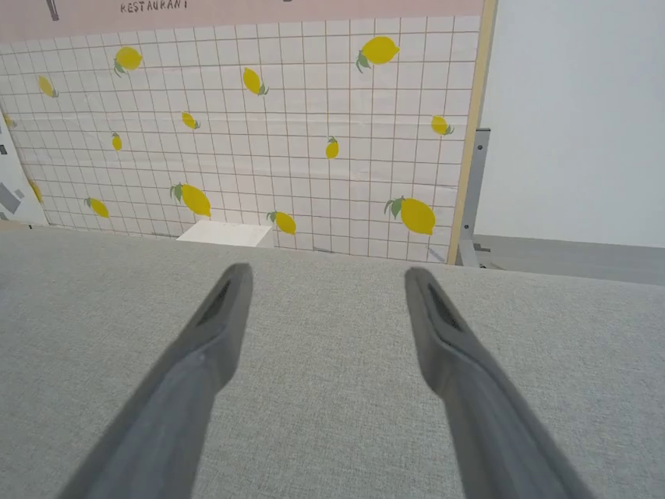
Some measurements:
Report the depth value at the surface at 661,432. 9.5 inches.
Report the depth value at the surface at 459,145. 31.8 inches.
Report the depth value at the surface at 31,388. 10.3 inches.
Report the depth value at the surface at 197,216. 41.6 inches.
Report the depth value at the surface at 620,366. 11.4 inches.
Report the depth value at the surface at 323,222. 38.4 inches.
